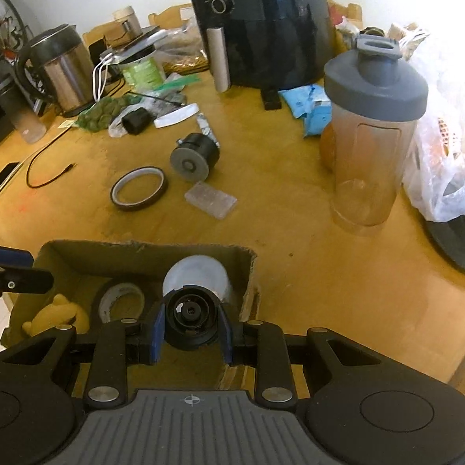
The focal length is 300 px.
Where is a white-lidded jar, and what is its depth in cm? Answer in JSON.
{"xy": [198, 275], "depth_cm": 23.8}
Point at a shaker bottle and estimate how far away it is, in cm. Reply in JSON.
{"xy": [372, 131], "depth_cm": 18.5}
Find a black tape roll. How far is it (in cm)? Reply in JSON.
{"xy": [120, 300], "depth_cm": 31.8}
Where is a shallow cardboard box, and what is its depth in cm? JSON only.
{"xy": [140, 248], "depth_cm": 26.8}
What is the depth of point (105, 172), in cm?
49.6
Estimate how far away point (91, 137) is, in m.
0.61
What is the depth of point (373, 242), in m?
0.28
